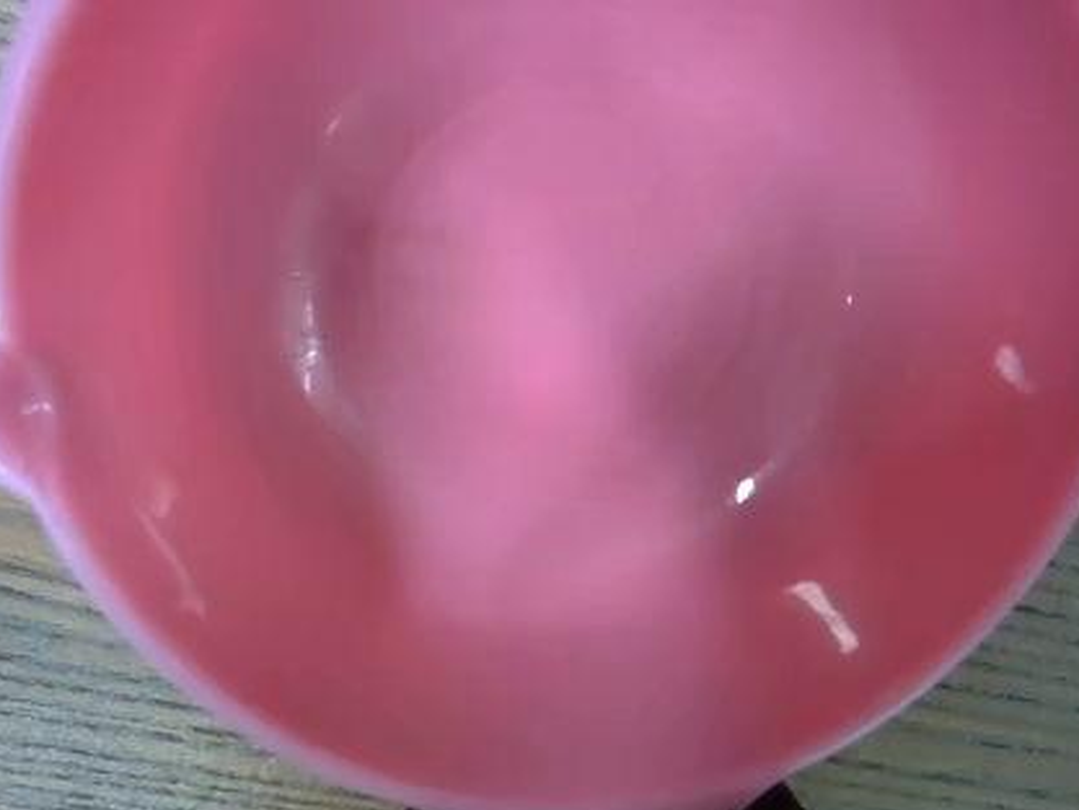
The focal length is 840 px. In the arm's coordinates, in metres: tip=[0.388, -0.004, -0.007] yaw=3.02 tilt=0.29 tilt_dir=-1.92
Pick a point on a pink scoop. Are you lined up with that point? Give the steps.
Pink scoop: at (555, 376)
Spot straight below the gripper: (604, 764)
Offset right in the picture ≈ -0.005 m
Offset up in the picture ≈ 0.044 m
Picture right, in the arm's axes = (cos(yaw), sin(yaw)) = (cos(3.02), sin(3.02)) = (-0.993, 0.121)
Picture up, in the arm's axes = (-sin(yaw), cos(yaw)) = (-0.121, -0.993)
Move = offset right × picture right + offset up × picture up = -0.005 × (-0.993, 0.121) + 0.044 × (-0.121, -0.993) = (0.000, -0.044) m
Target = tip + move = (0.388, -0.004) + (0.000, -0.044) = (0.388, -0.048) m
Distance to move = √(0.000² + (-0.044)²) = 0.044 m
Lined up (within 0.02 m)? 0.044 ≥ 0.02, so no
